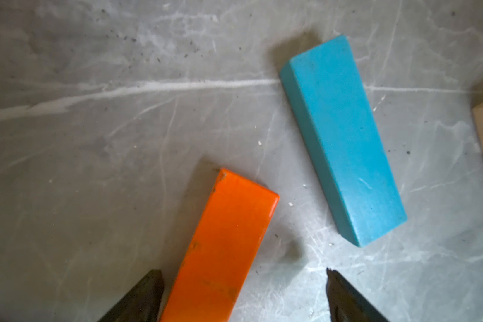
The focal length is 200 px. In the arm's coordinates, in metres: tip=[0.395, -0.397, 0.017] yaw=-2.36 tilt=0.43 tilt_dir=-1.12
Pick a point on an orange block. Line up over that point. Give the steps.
Orange block: at (219, 258)
Going straight down, the gripper lands at: (241, 280)
Error right in the picture ~ -0.011 m
Error up in the picture ~ 0.015 m
Picture right, in the arm's axes = (cos(yaw), sin(yaw)) = (cos(-2.36), sin(-2.36)) = (-0.710, -0.704)
Picture up, in the arm's axes = (-sin(yaw), cos(yaw)) = (0.704, -0.710)
Move = error right * picture right + error up * picture up = -0.011 * (-0.710, -0.704) + 0.015 * (0.704, -0.710) = (0.018, -0.003) m
New position = tip + move = (0.395, -0.397) + (0.018, -0.003) = (0.413, -0.400) m
Distance to move = sqrt(0.018**2 + (-0.003)**2) = 0.018 m
Lined up to begin with (within 0.02 m)? 0.018 < 0.02, so yes
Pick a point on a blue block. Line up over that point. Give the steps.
Blue block: at (341, 140)
Going straight down, the gripper lands at: (241, 280)
Error right in the picture ~ 0.046 m
Error up in the picture ~ 0.064 m
Picture right, in the arm's axes = (cos(yaw), sin(yaw)) = (cos(-2.36), sin(-2.36)) = (-0.710, -0.704)
Picture up, in the arm's axes = (-sin(yaw), cos(yaw)) = (0.704, -0.710)
Move = error right * picture right + error up * picture up = 0.046 * (-0.710, -0.704) + 0.064 * (0.704, -0.710) = (0.012, -0.078) m
New position = tip + move = (0.395, -0.397) + (0.012, -0.078) = (0.407, -0.475) m
Distance to move = sqrt(0.012**2 + (-0.078)**2) = 0.079 m
Lined up to begin with (within 0.02 m)? 0.079 >= 0.02, so no
